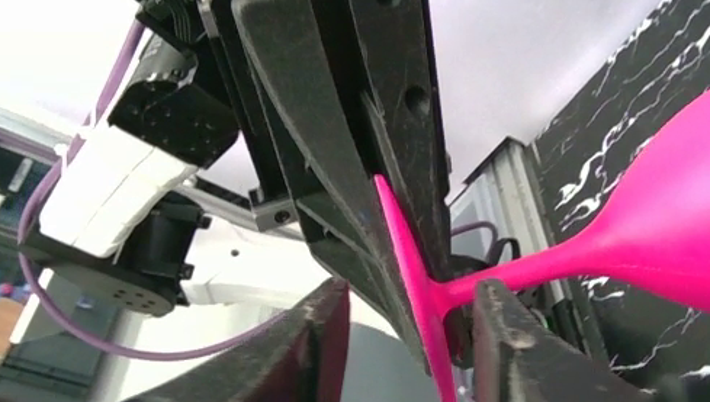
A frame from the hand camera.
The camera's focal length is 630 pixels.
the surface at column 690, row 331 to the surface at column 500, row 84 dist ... 389 mm
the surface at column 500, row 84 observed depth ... 740 mm
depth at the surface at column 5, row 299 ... 2450 mm
